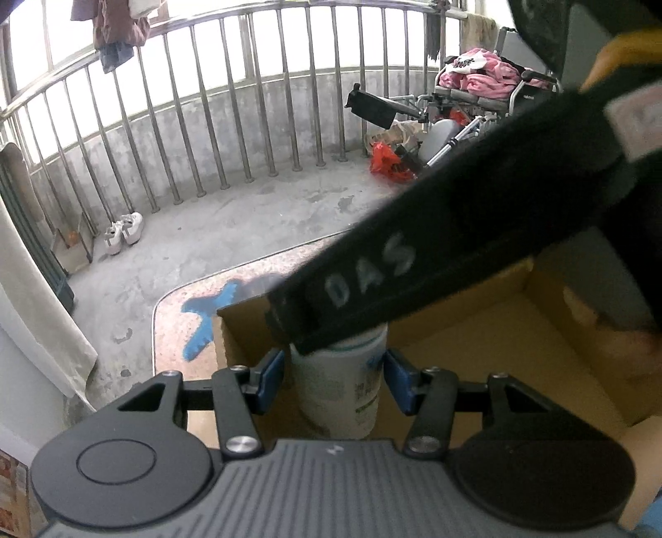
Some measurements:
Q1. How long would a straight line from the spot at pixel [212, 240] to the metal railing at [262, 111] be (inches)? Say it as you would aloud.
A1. Thirty-two inches

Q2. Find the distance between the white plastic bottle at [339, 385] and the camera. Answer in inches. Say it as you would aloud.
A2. Four inches

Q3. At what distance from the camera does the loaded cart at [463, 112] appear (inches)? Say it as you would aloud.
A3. Forty-seven inches

